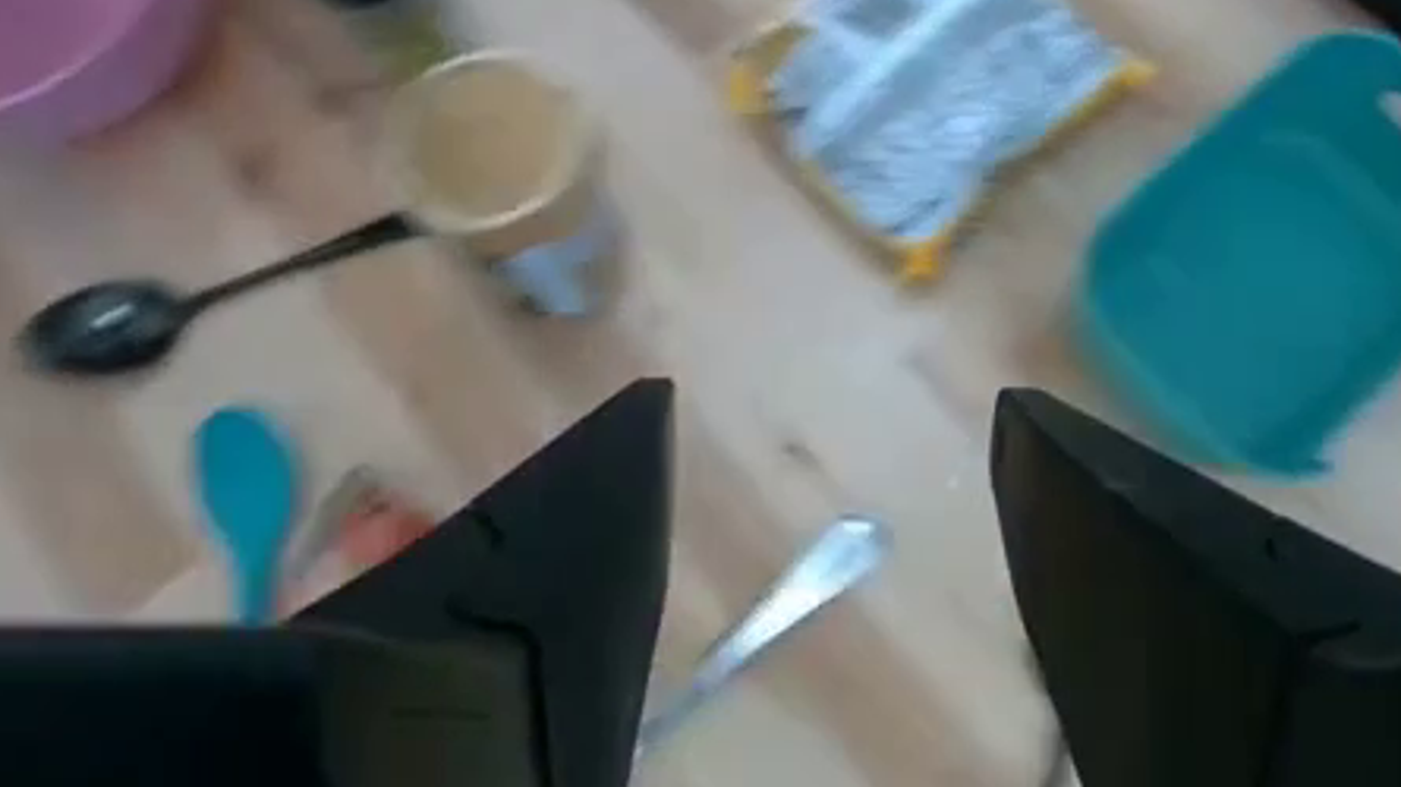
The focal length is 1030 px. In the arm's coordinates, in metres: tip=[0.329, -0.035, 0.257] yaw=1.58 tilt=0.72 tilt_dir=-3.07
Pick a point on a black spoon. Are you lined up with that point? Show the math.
Black spoon: at (108, 328)
Spot straight below the gripper: (815, 574)
Offset right in the picture ≈ -0.262 m
Offset up in the picture ≈ 0.084 m
Picture right, in the arm's axes = (cos(yaw), sin(yaw)) = (cos(1.58), sin(1.58)) = (-0.009, 1.000)
Picture up, in the arm's axes = (-sin(yaw), cos(yaw)) = (-1.000, -0.009)
Move = offset right × picture right + offset up × picture up = -0.262 × (-0.009, 1.000) + 0.084 × (-1.000, -0.009) = (-0.082, -0.263) m
Target = tip + move = (0.329, -0.035) + (-0.082, -0.263) = (0.247, -0.298) m
Length of the move = √((-0.082)² + (-0.263)²) = 0.275 m
Lined up (within 0.02 m)? 0.275 ≥ 0.02, so no
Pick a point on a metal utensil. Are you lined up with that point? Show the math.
Metal utensil: at (845, 558)
Spot straight below the gripper: (815, 574)
Offset right in the picture ≈ 0.011 m
Offset up in the picture ≈ 0.006 m
Picture right, in the arm's axes = (cos(yaw), sin(yaw)) = (cos(1.58), sin(1.58)) = (-0.009, 1.000)
Picture up, in the arm's axes = (-sin(yaw), cos(yaw)) = (-1.000, -0.009)
Move = offset right × picture right + offset up × picture up = 0.011 × (-0.009, 1.000) + 0.006 × (-1.000, -0.009) = (-0.006, 0.011) m
Target = tip + move = (0.329, -0.035) + (-0.006, 0.011) = (0.323, -0.024) m
Length of the move = √((-0.006)² + 0.011²) = 0.013 m
Lined up (within 0.02 m)? 0.013 < 0.02, so yes
